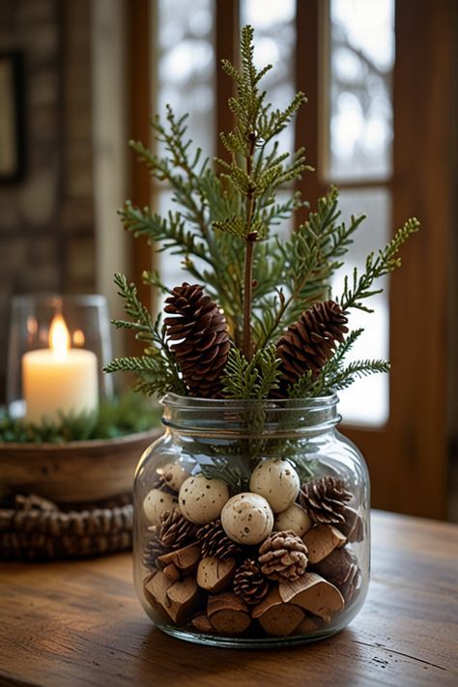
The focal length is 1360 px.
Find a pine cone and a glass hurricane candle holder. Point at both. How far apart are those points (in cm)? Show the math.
Pine cone: at (197, 338), depth ≈ 89.0 cm
Glass hurricane candle holder: at (57, 356), depth ≈ 122.9 cm
Difference in the image plane ≈ 13.5 cm
Depth difference = 122.9 - 89.0 = 33.9 cm
Total distance = √(difference in the image plane² + depth difference²) = √(13.5² + 33.9²) = 36.5 cm
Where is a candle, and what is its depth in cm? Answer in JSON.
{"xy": [59, 377], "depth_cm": 119.8}
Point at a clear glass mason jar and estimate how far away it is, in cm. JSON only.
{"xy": [251, 522], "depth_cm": 86.0}
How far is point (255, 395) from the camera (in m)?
0.896
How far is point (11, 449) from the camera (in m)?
1.116
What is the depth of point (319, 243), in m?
0.956
